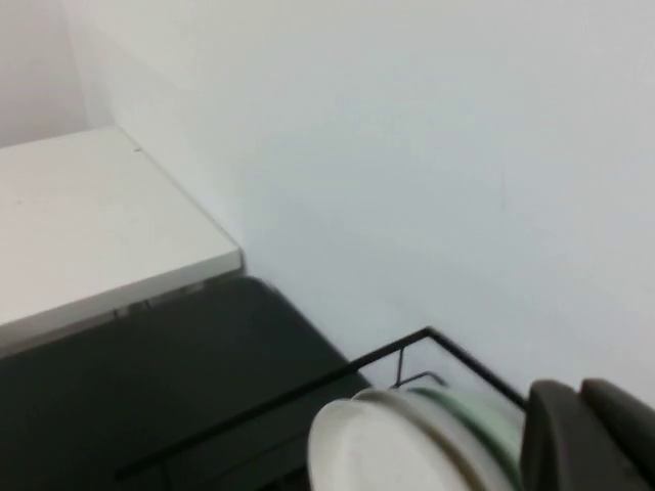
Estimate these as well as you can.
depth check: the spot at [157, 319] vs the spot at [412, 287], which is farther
the spot at [157, 319]
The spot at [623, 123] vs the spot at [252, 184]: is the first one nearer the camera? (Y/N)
Y
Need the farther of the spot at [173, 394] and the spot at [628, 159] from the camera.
the spot at [173, 394]
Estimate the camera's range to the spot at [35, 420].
61.6 cm
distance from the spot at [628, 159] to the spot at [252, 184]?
53.2 cm
